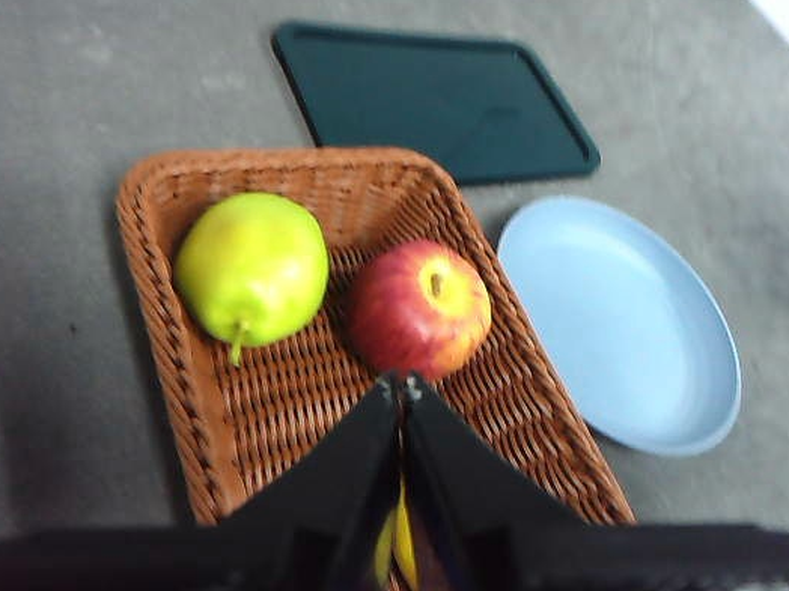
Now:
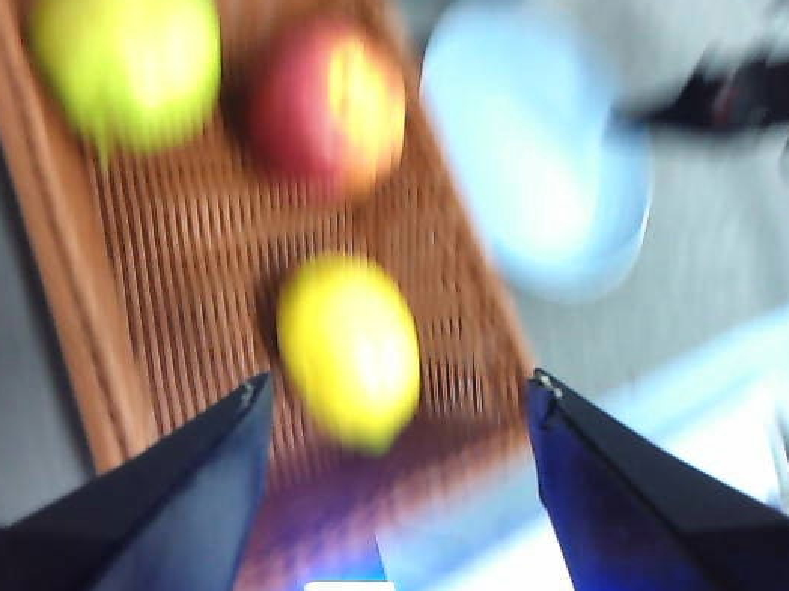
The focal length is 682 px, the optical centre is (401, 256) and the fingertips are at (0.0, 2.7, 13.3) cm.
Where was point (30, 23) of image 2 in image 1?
[178, 259]
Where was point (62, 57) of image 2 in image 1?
[201, 281]
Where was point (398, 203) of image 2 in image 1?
[489, 378]
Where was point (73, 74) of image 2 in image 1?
[210, 296]
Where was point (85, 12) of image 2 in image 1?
[220, 247]
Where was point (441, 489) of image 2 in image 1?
out of view
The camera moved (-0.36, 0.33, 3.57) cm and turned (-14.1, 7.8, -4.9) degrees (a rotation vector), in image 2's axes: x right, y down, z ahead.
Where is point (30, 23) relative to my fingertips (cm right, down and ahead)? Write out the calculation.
Match in image 1: (178, 259)
Lens distortion: small
With the camera's turn undone = (178, 259) rotated by (14.1, -7.8, 4.9) degrees = (68, 57)
Disparity in x = 68 - 30 = 38 px
Pixels from centre = 68 - 401 = -333 px
Depth = (focal length * move right - pixels from centre * move ahead) / disparity = (682 * (-0.36) - (-333) * 3.57) / 38 = (-245.52 - (-1188.81)) / 38 = 943.29 / 38 = 24.8 cm
Right of the camera = (x - centre x) * depth / focal length = (30 - 401) * 24.8 / 682 = -13.5 cm
Down from the camera = (y - centre y) * depth / focal length = (23 - 256) * 24.8 / 682 = -8.5 cm
From the fingertips = (right, down, depth) - fingertips = (-13.5, -8.5, 24.8) - (0.0, 2.7, 13.3) = (-13.5, -11.2, 11.5) cm
Between the fingers? no
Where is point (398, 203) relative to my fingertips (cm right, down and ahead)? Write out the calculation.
Match in image 1: (489, 378)
Lens distortion: small
With the camera's turn undone = (489, 378) rotated by (14.1, -7.8, 4.9) degrees = (391, 211)
Disparity in y = 211 - 203 = 8 px, too small to triangulate
Depth: about 35.5 cm
Right of the camera = (x - centre x) * depth / focal length = (398 - 401) * 35.5 / 682 = -0.2 cm
Down from the camera = (y - centre y) * depth / focal length = (203 - 256) * 35.5 / 682 = -2.8 cm
From the fingertips = (right, down, depth) - fingertips = (-0.2, -2.8, 35.5) - (0.0, 2.7, 13.3) = (-0.2, -5.5, 22.2) cm
Between the fingers? no
